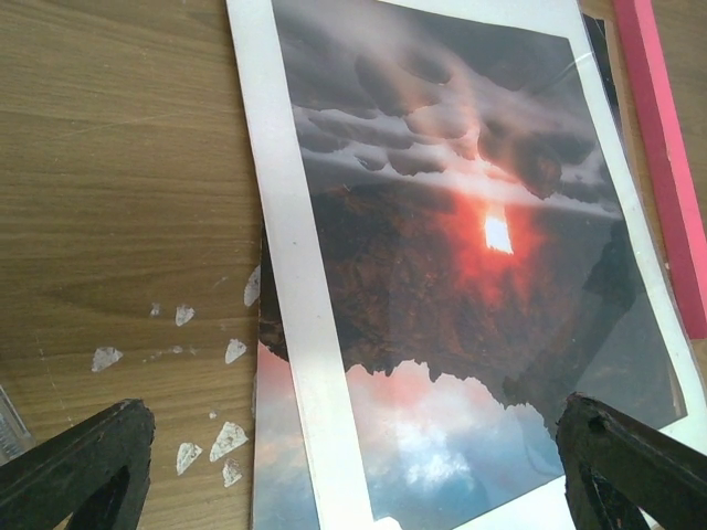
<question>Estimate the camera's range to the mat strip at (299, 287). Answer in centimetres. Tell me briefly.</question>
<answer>Looks like 21.1 centimetres.</answer>
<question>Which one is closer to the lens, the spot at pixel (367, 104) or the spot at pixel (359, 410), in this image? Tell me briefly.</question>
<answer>Closer: the spot at pixel (359, 410)</answer>
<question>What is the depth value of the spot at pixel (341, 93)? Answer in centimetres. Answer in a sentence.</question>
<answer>The spot at pixel (341, 93) sits about 24.8 centimetres away.</answer>
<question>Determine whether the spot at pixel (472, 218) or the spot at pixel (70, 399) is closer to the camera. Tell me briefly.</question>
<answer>The spot at pixel (70, 399), I think.</answer>
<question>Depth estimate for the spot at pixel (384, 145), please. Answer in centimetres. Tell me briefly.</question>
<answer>Maybe 25.2 centimetres.</answer>
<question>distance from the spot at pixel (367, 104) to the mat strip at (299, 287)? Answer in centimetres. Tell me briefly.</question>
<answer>Somewhere around 11.9 centimetres.</answer>
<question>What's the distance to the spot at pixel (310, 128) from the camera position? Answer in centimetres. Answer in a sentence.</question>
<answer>That's 23.4 centimetres.</answer>
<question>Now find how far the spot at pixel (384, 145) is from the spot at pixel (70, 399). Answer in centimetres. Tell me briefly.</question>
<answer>Around 19.7 centimetres, point to point.</answer>
